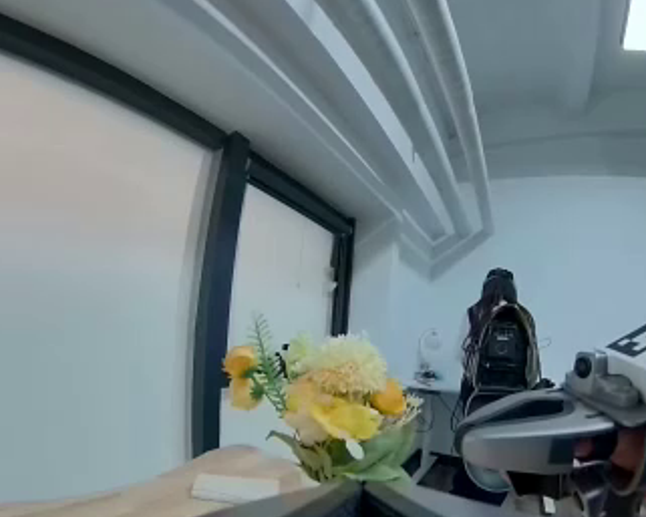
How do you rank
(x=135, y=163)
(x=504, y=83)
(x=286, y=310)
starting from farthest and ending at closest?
(x=504, y=83) → (x=286, y=310) → (x=135, y=163)

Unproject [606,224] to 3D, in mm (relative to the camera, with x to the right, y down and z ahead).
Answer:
(2208, -398, 1867)

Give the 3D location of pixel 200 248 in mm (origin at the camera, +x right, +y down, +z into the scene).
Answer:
(-445, -46, 1097)

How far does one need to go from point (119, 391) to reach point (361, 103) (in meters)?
1.384

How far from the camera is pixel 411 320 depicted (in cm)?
198.7

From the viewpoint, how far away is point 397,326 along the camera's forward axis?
5.667 feet

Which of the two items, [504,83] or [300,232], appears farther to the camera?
[504,83]

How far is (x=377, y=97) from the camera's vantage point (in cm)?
121.8

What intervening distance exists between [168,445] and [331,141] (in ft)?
4.235

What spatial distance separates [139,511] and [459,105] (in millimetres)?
1553

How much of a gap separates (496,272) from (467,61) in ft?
6.461

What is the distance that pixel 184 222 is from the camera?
3.500 ft

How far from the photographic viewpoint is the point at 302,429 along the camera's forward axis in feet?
0.674

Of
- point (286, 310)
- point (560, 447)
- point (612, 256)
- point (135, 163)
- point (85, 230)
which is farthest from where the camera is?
point (612, 256)

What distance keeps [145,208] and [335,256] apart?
3.530ft

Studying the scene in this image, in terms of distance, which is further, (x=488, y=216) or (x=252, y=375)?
(x=488, y=216)

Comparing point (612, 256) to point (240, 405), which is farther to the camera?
point (612, 256)

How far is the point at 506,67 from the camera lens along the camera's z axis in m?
2.157

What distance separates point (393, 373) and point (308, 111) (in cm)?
141.8

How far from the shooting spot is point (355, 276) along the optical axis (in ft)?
5.897

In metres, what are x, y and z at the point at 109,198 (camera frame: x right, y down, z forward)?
(-0.636, -0.204, 0.848)

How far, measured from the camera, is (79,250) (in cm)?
76.1

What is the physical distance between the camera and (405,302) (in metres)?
1.899
